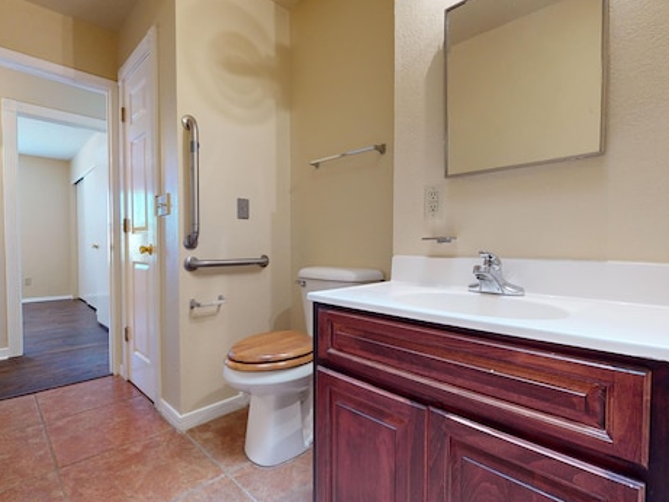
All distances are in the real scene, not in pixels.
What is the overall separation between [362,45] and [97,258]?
4131 mm

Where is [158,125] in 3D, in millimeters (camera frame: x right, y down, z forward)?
(-930, -659, 1760)

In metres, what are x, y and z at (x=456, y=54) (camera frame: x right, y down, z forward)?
(0.40, -0.66, 1.21)

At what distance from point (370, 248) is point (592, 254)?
34.2 inches

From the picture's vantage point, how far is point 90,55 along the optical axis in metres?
2.07

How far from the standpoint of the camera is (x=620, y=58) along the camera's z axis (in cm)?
96

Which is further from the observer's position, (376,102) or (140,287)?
(140,287)

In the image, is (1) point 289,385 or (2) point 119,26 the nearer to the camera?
(1) point 289,385

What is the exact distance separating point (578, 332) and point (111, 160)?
8.41 feet

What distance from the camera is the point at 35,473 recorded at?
129cm

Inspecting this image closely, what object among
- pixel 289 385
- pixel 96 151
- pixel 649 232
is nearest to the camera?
pixel 649 232

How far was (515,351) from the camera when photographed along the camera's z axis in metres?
0.66

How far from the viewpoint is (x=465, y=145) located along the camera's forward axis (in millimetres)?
1211

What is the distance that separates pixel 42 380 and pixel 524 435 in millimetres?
2762

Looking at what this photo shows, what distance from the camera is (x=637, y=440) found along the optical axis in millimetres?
565

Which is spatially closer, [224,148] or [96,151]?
[224,148]

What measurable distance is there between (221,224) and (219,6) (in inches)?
43.4

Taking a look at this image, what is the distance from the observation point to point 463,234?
1.22 metres

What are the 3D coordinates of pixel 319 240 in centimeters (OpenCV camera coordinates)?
(-9, -6, 191)

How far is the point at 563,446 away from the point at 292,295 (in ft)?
5.27

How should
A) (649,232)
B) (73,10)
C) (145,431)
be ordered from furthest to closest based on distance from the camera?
(73,10) → (145,431) → (649,232)

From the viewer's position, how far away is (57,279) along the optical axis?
5.21m

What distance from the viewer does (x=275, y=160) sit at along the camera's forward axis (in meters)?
2.02
